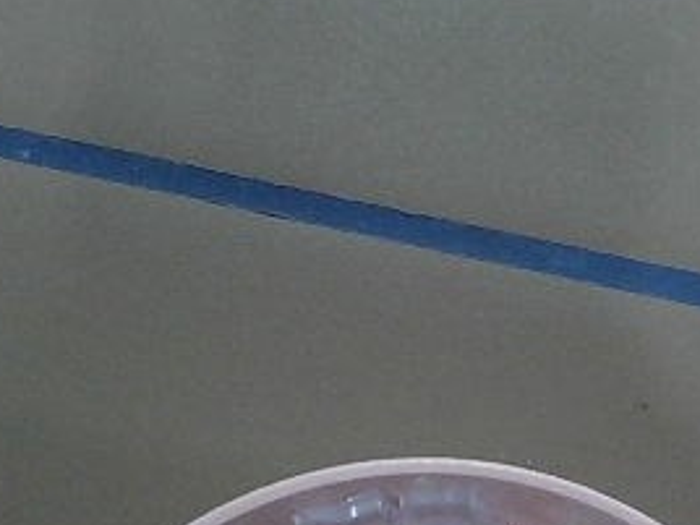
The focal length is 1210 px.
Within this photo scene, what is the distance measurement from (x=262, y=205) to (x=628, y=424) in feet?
0.427

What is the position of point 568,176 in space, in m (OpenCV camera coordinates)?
(0.066, -0.026, 0.374)

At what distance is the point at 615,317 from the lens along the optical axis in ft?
1.219

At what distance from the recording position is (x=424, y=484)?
29.1 centimetres

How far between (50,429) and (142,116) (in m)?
0.100

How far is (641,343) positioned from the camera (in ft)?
1.217

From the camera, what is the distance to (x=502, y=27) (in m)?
0.377

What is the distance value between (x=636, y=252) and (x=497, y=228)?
0.140ft

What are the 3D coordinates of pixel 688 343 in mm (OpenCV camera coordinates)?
(103, 25, 371)

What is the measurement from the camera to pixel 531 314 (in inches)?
14.60

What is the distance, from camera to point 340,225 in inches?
14.62

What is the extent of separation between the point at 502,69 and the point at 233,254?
0.100m

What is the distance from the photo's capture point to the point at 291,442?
36.6 cm

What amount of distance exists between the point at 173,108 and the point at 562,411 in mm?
151

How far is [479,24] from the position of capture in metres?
0.377

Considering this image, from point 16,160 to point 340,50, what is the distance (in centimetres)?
10.5

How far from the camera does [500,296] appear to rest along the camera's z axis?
0.371 m

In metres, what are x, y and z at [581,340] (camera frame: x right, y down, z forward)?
(0.070, 0.024, 0.371)
